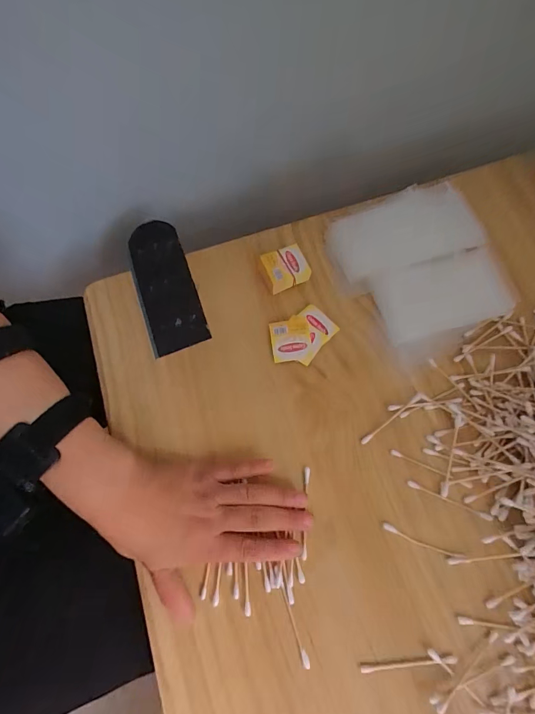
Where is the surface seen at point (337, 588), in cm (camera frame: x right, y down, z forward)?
(5.6, 18.5, 29.0)

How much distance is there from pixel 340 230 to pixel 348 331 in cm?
11.3

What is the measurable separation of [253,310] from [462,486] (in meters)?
0.253

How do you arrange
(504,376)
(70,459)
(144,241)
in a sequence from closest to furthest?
(70,459)
(504,376)
(144,241)

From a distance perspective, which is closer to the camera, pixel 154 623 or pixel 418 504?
pixel 154 623

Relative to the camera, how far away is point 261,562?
292 millimetres

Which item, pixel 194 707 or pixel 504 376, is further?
pixel 504 376

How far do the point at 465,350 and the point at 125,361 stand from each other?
33.7 cm

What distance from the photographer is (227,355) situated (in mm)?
369

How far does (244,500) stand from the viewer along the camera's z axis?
0.944 ft

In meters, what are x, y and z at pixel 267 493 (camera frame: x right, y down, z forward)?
(0.000, 0.111, 0.295)

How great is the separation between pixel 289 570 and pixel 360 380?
177mm

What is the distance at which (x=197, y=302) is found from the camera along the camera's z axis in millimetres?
387

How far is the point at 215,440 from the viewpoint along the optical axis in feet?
1.142

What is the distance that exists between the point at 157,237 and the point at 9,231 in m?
0.252

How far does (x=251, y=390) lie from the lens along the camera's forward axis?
0.357 metres

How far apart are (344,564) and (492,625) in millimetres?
117

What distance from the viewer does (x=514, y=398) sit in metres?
0.334

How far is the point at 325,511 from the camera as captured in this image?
30.9cm

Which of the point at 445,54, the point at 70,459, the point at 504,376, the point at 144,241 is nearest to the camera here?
the point at 70,459

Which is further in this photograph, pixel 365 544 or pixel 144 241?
pixel 144 241

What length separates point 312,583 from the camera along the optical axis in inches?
11.46

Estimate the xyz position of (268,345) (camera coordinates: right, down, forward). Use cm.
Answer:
(0.1, -1.2, 36.9)
